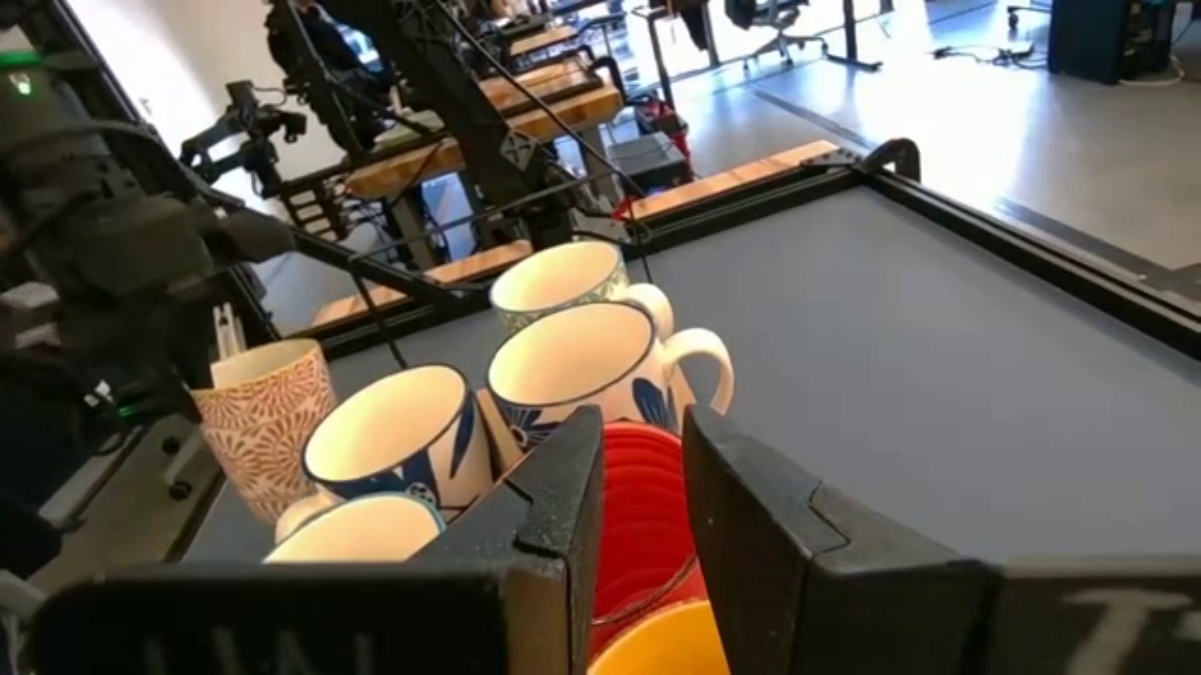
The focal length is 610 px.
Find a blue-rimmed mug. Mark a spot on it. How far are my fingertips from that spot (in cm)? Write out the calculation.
Where the fingertips would meet: pixel (659, 440), depth ≈ 10.9 cm
Blue-rimmed mug: pixel (590, 357), depth ≈ 31.4 cm
Ahead = object depth - fingertip depth = 31.4 - 10.9 = 20.5 cm
Right of the fingertips ≈ -1.6 cm
Down from the fingertips ≈ -0.8 cm
Straight-line distance = √(ahead² + right² + down²) = √(20.5² + (-1.6)² + (-0.8)²) = 20.6 cm
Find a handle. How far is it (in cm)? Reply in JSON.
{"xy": [695, 340], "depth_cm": 29.6}
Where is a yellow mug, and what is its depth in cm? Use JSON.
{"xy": [672, 644], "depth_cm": 17.5}
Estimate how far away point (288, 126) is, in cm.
191.8
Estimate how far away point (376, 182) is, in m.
1.734
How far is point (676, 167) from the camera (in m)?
2.458
